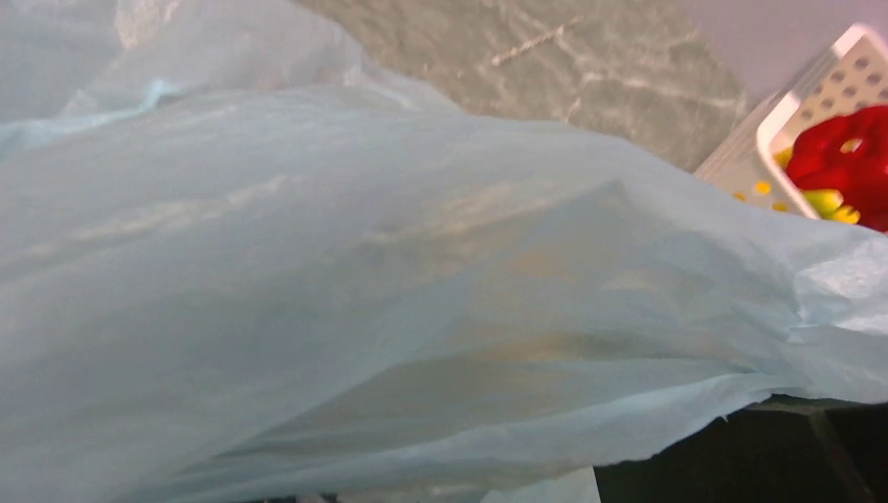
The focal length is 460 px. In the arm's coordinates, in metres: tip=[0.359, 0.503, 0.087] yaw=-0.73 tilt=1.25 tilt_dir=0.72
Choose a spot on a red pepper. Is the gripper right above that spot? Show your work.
Red pepper: pixel (840, 151)
Where the gripper would land: (387, 341)
Gap right in the image ≈ 0.263 m
Gap up in the image ≈ 0.121 m
Image right, in the arm's axes = (cos(yaw), sin(yaw)) = (cos(-0.73), sin(-0.73)) = (0.745, -0.667)
Image up, in the arm's axes = (-sin(yaw), cos(yaw)) = (0.667, 0.745)
Move = gap right · image right + gap up · image up = 0.263 · (0.745, -0.667) + 0.121 · (0.667, 0.745) = (0.277, -0.085) m
New position = tip + move = (0.359, 0.503) + (0.277, -0.085) = (0.636, 0.418) m
Distance to move = √(0.277² + (-0.085)²) = 0.290 m
Lined up (within 0.02 m)? 0.290 ≥ 0.02, so no
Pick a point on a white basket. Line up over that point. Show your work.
White basket: pixel (840, 84)
Where the gripper would land: (387, 341)
Gap right in the image ≈ 0.340 m
Gap up in the image ≈ 0.213 m
Image right, in the arm's axes = (cos(yaw), sin(yaw)) = (cos(-0.73), sin(-0.73)) = (0.745, -0.667)
Image up, in the arm's axes = (-sin(yaw), cos(yaw)) = (0.667, 0.745)
Move = gap right · image right + gap up · image up = 0.340 · (0.745, -0.667) + 0.213 · (0.667, 0.745) = (0.395, -0.068) m
New position = tip + move = (0.359, 0.503) + (0.395, -0.068) = (0.754, 0.435) m
Distance to move = √(0.395² + (-0.068)²) = 0.401 m
Lined up before the move (within 0.02 m)? 0.401 ≥ 0.02, so no
